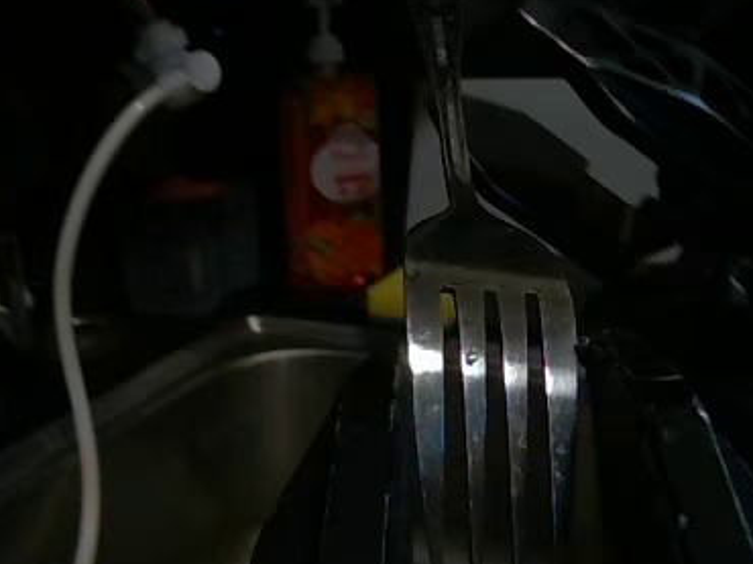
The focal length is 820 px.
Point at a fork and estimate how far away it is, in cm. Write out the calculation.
Position in the image: (473, 257)
Edges: (406, 276), (563, 269)
Apparent span = √((563 - 406)² + (276 - 269)²) = 157 px
Actual span ≈ 2.1 cm
Distance from the camera = focal length × actual span / apparent span = 820 × 2.1 / 157 = 11.0 cm
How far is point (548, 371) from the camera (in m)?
0.10
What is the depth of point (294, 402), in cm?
71.0
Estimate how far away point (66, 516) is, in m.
0.54
